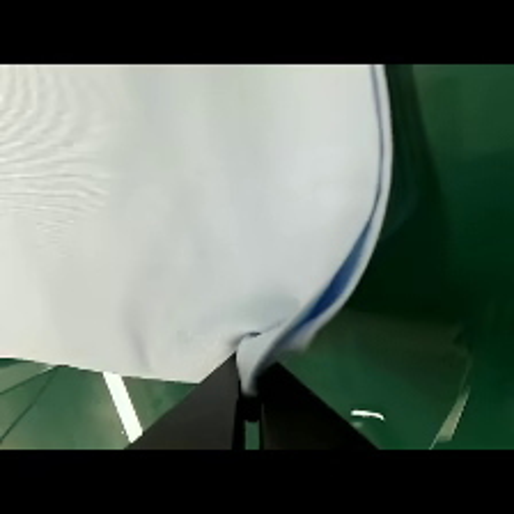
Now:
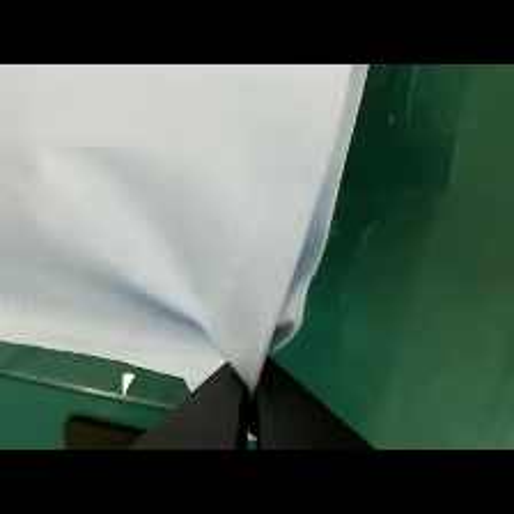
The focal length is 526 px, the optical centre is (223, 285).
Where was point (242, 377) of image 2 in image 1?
on the gripper
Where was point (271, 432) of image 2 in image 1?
on the gripper
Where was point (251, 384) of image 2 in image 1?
on the gripper
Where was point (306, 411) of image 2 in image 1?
on the gripper
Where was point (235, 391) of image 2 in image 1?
on the gripper
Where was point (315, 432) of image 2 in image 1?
on the gripper
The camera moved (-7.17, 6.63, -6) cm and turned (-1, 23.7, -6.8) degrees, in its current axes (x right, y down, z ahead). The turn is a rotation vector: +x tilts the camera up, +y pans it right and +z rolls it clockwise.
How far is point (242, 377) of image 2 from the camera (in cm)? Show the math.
Same point in image 1: it moves with the camera, so can't triangulate
Depth ≈ 14.4 cm
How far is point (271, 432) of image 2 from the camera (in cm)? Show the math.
Same point in image 1: it moves with the camera, so can't triangulate
Depth ≈ 11.8 cm
